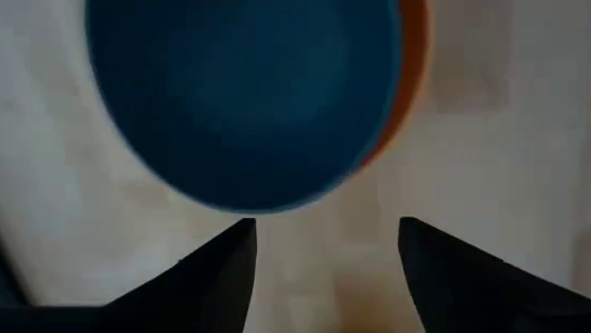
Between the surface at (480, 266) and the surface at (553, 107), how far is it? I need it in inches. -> 8.2 in
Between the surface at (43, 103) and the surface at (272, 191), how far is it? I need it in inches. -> 8.3 in
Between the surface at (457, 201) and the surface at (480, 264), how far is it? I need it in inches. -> 7.9 in
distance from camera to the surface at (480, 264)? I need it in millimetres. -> 73 mm
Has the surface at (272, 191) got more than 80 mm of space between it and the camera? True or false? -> true
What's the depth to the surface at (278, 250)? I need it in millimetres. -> 294 mm
